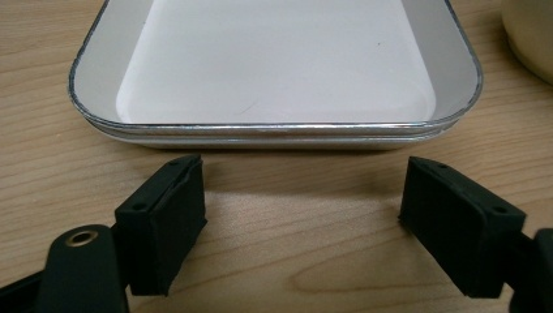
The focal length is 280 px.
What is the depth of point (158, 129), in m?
0.09
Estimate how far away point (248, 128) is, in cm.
9.0
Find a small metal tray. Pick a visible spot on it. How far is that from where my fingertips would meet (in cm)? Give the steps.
Where the fingertips would meet: pixel (300, 175), depth ≈ 11.4 cm
Small metal tray: pixel (324, 74), depth ≈ 13.1 cm
Ahead = object depth − fingertip depth = 13.1 − 11.4 = 1.7 cm
Right of the fingertips ≈ 1.2 cm
Down from the fingertips ≈ -4.5 cm
Total distance = √(ahead² + right² + down²) = √(1.7² + 1.2² + (-4.5)²) = 5.0 cm
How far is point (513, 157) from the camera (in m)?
0.12
